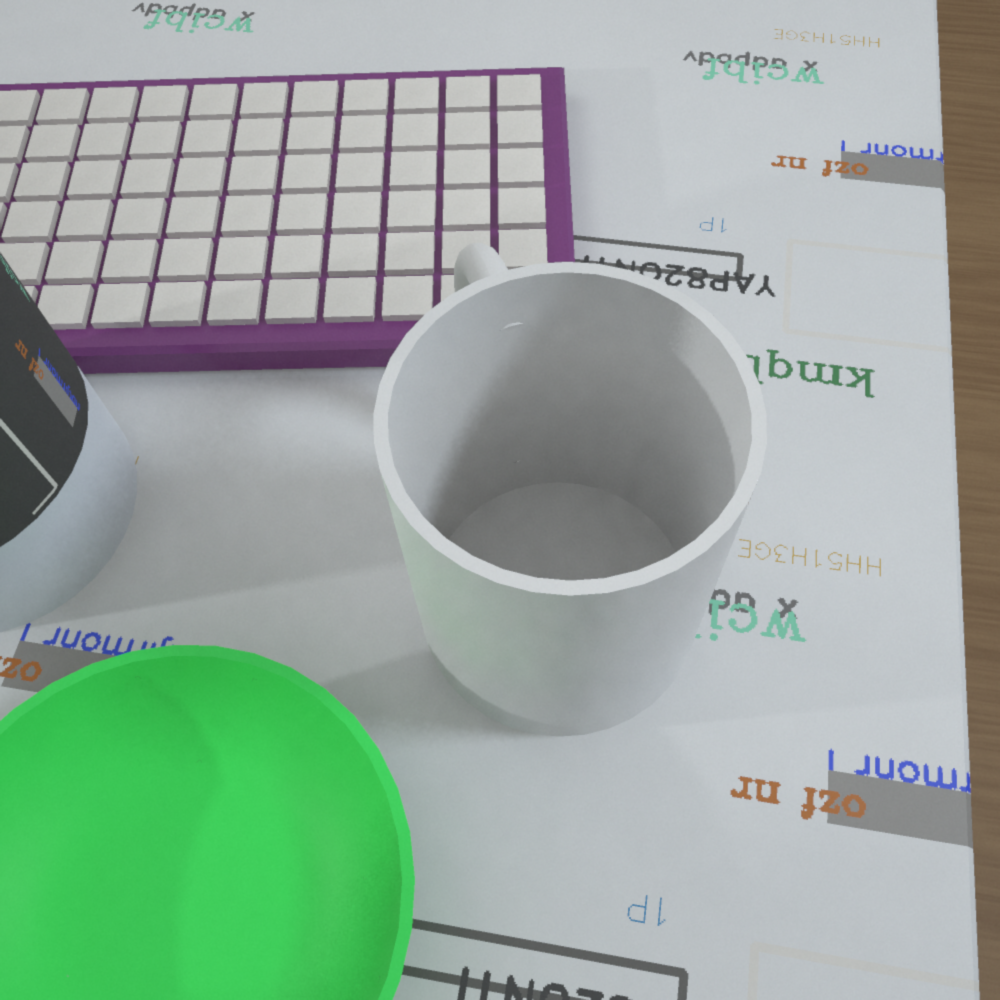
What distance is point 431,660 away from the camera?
290mm

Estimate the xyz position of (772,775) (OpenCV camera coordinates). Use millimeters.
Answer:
(73, 74, 272)

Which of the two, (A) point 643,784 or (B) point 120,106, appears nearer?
(A) point 643,784

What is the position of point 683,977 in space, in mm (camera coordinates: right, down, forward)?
(45, 118, 250)

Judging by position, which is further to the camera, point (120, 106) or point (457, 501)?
point (120, 106)

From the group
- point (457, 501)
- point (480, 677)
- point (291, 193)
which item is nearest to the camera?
point (480, 677)

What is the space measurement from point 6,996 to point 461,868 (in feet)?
0.370

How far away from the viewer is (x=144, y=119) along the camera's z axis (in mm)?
375

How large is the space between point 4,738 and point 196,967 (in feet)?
0.244

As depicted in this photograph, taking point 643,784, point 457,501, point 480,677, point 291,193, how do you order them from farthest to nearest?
1. point 291,193
2. point 457,501
3. point 643,784
4. point 480,677

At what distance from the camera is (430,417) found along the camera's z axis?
0.805ft

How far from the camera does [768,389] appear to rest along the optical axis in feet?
1.081

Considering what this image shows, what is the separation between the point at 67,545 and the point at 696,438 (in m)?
0.177

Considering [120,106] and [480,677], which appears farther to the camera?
[120,106]

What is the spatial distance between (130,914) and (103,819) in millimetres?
26

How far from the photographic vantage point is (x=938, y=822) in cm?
26.5

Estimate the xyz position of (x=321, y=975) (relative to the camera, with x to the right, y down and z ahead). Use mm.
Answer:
(-43, 115, 245)

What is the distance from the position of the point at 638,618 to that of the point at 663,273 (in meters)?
0.182

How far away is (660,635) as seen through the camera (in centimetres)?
22.4

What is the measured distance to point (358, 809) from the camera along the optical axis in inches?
10.04

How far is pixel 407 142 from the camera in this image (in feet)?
1.192

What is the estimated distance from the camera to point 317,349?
328 millimetres

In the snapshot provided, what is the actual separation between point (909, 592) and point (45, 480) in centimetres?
24.3
